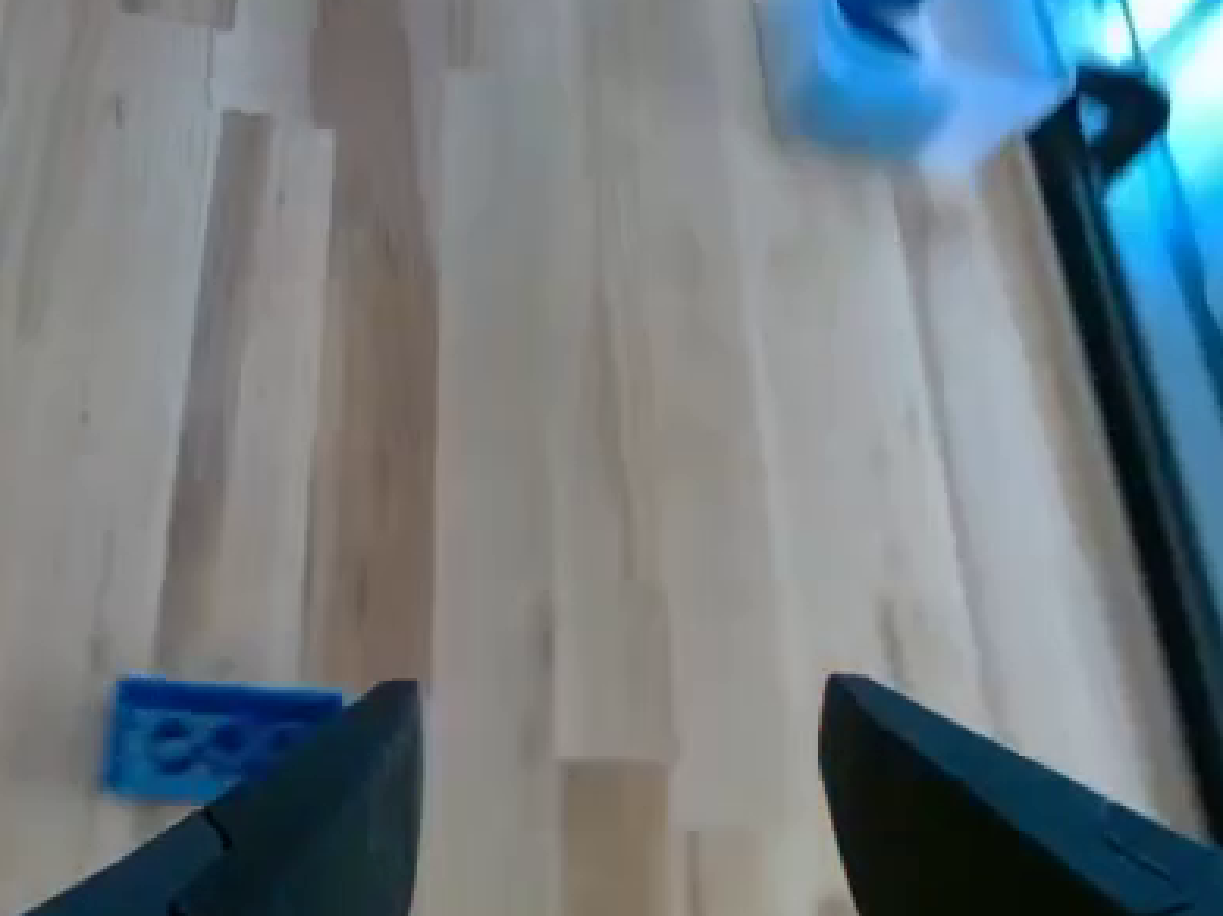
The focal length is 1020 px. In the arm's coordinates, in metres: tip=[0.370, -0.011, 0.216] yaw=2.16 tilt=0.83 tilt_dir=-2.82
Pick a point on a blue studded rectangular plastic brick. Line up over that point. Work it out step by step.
Blue studded rectangular plastic brick: at (192, 732)
Where the gripper would land: (365, 904)
Offset right in the picture ≈ -0.055 m
Offset up in the picture ≈ 0.043 m
Picture right, in the arm's axes = (cos(yaw), sin(yaw)) = (cos(2.16), sin(2.16)) = (-0.556, 0.831)
Picture up, in the arm's axes = (-sin(yaw), cos(yaw)) = (-0.831, -0.556)
Move = offset right * picture right + offset up * picture up = -0.055 * (-0.556, 0.831) + 0.043 * (-0.831, -0.556) = (-0.005, -0.070) m
Goal = tip + move = (0.370, -0.011) + (-0.005, -0.070) = (0.365, -0.081) m
Length of the move = sqrt((-0.005)^2 + (-0.070)^2) = 0.070 m
Lined up already (within 0.02 m)? 0.070 >= 0.02, so no
